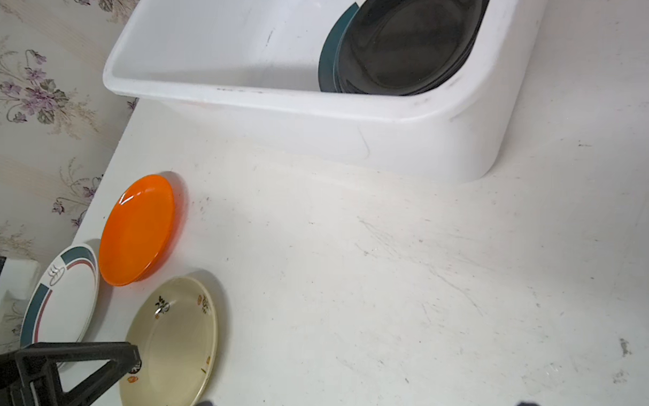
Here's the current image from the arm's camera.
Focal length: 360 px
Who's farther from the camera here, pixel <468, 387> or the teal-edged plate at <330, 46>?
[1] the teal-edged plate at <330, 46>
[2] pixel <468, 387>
1
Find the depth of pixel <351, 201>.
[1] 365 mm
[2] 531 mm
1
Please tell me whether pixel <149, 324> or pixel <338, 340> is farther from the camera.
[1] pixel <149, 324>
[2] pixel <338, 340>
1
